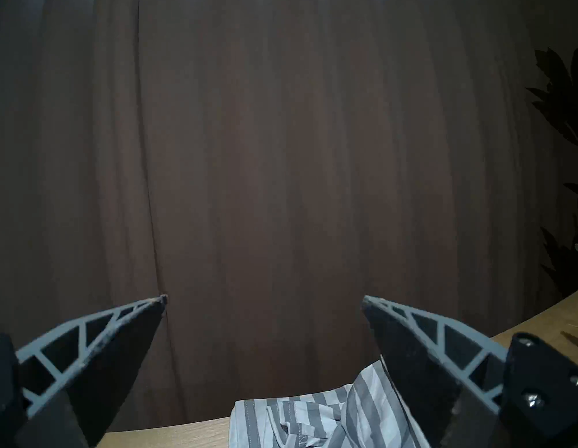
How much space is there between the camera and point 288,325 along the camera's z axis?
0.900m

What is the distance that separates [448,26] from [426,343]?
1.394m

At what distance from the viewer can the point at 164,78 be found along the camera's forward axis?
77.2 centimetres

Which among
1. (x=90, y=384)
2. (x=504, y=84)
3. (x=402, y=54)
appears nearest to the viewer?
(x=90, y=384)

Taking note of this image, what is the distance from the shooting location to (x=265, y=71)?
0.842m

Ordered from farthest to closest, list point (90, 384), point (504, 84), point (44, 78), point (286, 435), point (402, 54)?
1. point (504, 84)
2. point (402, 54)
3. point (44, 78)
4. point (286, 435)
5. point (90, 384)

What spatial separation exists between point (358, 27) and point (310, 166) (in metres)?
0.530

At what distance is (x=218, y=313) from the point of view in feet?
2.759

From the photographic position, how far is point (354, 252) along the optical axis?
93.7 centimetres

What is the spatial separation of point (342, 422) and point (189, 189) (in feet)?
2.314

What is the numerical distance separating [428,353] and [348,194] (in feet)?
2.859

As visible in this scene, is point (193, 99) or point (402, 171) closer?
point (193, 99)

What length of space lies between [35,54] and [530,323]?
1421mm

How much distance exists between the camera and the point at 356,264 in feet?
3.087

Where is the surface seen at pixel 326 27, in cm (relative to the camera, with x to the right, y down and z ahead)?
(13.1, -65.7, 88.5)

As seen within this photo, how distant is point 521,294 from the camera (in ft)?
3.789

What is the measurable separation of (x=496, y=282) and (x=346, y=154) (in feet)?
2.775

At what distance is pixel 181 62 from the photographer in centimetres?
78.2

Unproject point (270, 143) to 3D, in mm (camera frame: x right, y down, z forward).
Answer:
(-53, -248, 853)

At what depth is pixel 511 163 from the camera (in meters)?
1.104

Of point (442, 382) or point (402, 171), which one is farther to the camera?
point (402, 171)

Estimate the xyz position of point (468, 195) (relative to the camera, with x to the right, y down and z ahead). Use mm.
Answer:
(682, -107, 1041)

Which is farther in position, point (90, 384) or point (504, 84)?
point (504, 84)
